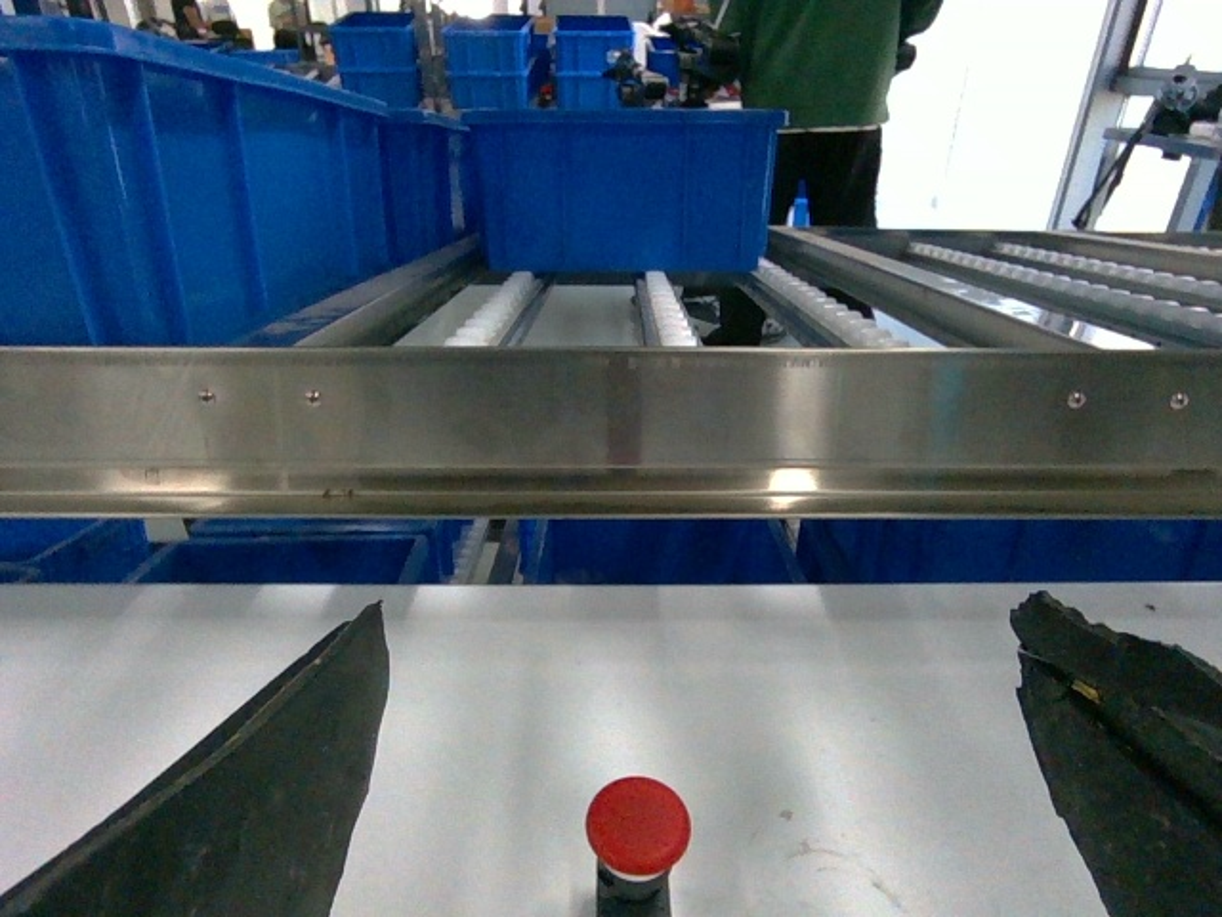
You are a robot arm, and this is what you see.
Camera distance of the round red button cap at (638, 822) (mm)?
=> Approx. 288 millimeters
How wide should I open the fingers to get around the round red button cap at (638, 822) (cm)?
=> Approx. 3.8 centimeters
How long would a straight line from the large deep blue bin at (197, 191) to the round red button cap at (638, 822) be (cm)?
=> Approx. 42.6 centimeters
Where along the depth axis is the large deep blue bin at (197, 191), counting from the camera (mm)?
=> Approx. 456 millimeters
